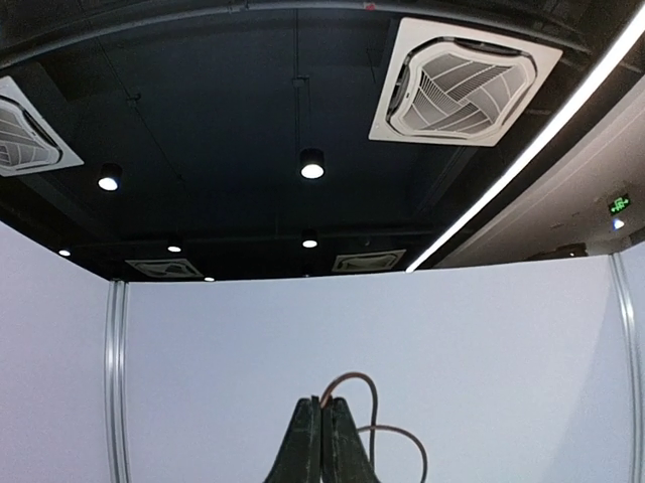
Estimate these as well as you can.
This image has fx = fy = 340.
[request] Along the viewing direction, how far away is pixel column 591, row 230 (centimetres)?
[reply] 353.3
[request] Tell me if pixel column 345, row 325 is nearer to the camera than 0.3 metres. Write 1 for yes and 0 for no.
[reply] 0
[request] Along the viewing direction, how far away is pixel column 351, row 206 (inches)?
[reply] 162.1
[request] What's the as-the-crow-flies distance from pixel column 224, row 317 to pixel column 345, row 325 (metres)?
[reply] 0.225
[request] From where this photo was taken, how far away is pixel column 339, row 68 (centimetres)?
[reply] 248.9
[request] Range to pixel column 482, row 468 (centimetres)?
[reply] 52.2
